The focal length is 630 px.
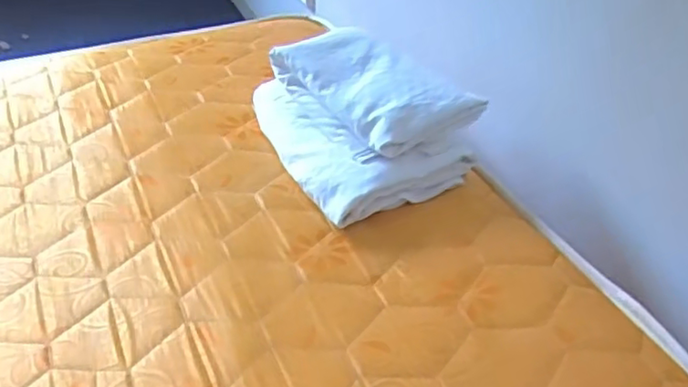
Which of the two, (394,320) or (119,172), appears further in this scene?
(119,172)

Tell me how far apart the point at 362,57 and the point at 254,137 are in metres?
0.215

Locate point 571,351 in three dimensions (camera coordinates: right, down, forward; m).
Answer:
(0.257, 0.178, 0.707)

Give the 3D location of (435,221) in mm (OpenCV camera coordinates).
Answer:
(128, 39, 875)

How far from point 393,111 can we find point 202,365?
43.1cm

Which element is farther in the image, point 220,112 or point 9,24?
point 9,24

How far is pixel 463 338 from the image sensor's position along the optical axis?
0.726 metres

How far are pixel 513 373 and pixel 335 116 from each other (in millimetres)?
433

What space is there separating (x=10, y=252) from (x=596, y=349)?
2.421 feet

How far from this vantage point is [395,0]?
5.435 ft

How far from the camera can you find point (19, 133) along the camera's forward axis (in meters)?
1.013

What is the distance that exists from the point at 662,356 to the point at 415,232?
1.083 feet

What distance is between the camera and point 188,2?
7.435ft

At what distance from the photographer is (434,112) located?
2.995ft

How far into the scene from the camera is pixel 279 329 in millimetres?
728

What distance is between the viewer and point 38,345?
71.2 cm

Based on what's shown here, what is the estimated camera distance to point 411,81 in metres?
0.948

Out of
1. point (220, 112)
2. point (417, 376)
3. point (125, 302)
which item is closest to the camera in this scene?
point (417, 376)

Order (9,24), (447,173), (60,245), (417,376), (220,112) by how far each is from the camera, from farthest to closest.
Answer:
(9,24), (220,112), (447,173), (60,245), (417,376)

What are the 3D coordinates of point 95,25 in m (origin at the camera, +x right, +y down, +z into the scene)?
(-0.915, -0.620, 2.308)

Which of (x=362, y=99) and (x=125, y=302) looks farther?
(x=362, y=99)

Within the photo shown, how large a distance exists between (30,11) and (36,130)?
4.886 feet

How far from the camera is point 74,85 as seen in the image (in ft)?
3.725
